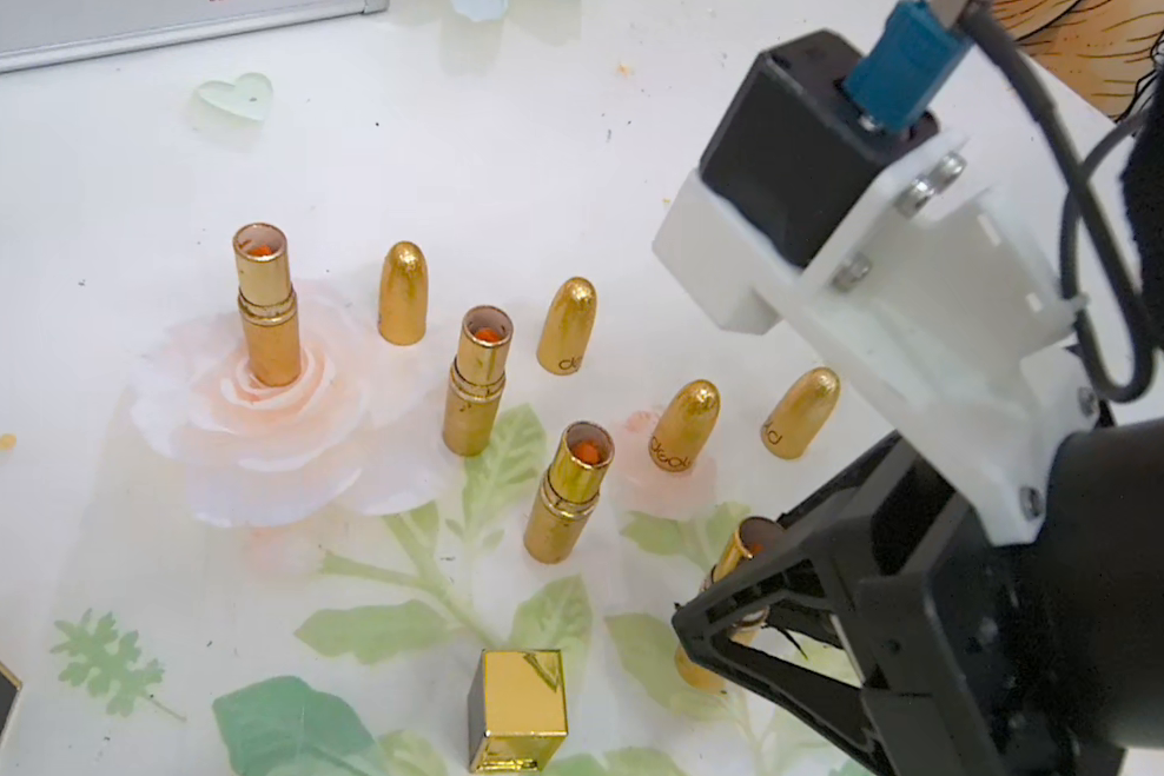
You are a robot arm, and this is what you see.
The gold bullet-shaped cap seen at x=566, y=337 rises 3.6 centimeters from the table.
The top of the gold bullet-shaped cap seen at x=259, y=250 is 5.9 centimeters above the table.
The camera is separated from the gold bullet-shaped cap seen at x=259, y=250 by 26.4 centimeters.
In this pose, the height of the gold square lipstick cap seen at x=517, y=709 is 3.8 centimeters.
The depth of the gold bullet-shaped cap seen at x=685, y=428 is 29.9 centimeters.
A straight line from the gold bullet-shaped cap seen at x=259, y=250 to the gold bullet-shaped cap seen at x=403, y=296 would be 5.9 centimeters long.
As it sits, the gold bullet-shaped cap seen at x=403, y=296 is 3.7 centimeters tall.
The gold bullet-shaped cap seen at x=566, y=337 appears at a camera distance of 32.0 centimeters.
